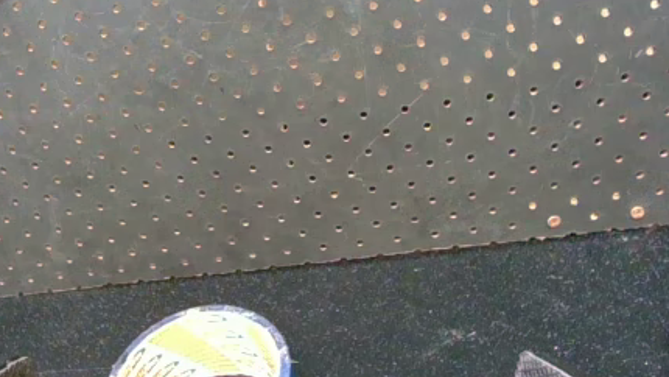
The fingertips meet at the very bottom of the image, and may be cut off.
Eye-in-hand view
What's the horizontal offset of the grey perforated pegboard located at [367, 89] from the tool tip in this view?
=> 5.3 centimetres right
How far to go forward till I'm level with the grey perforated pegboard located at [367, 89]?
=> 23.7 centimetres
